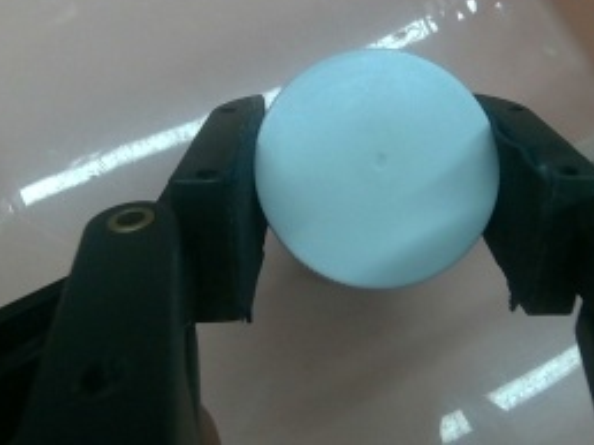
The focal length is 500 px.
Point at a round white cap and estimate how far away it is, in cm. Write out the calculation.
Position in the image: (376, 151)
Opposite edges: (256, 169), (496, 169)
Size in pixels = 496 - 256 = 240 px
Actual size ≈ 3.8 cm
Distance from the camera = focal length * actual size / size in pixels = 500 * 3.8 / 240 = 7.9 cm
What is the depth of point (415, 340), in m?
0.130
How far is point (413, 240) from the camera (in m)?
0.075
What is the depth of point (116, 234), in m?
0.072
